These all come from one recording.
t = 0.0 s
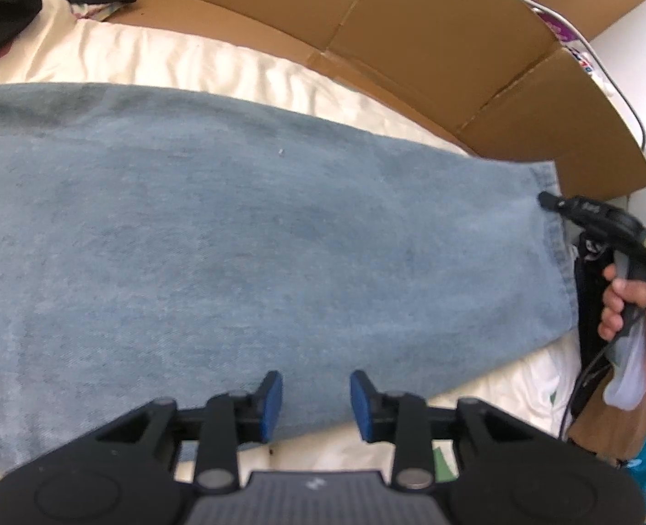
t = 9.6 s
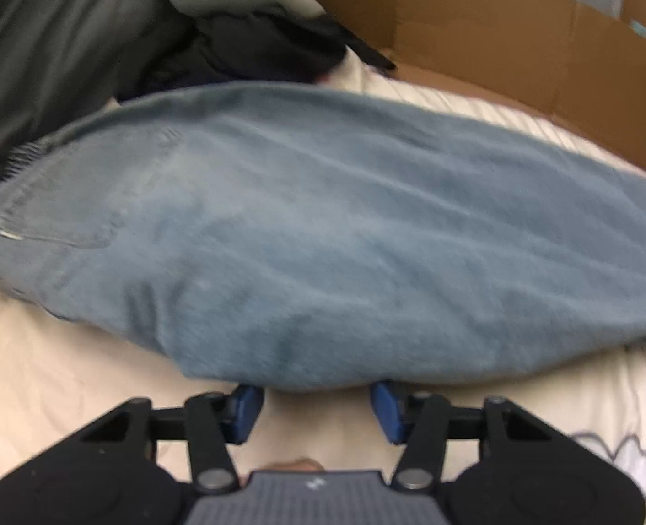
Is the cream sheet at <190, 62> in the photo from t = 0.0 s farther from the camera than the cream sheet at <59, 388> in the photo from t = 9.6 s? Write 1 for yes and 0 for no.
1
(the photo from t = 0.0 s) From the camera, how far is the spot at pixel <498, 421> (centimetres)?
7.7 centimetres.
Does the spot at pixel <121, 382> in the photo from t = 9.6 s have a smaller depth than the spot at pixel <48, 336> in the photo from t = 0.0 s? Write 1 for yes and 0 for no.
0
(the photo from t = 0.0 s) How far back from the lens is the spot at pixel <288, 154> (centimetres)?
26.6 centimetres.
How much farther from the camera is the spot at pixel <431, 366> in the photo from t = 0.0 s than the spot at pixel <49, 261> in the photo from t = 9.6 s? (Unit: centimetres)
7.2 centimetres.
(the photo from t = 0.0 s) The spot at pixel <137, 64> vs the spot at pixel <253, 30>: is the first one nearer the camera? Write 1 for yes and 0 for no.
1
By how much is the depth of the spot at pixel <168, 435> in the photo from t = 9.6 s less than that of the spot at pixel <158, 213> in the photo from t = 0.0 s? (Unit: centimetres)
11.7 centimetres.
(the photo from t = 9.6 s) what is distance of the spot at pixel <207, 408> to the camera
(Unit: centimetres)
8.6 centimetres.
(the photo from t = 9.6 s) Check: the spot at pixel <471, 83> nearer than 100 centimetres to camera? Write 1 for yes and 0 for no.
1
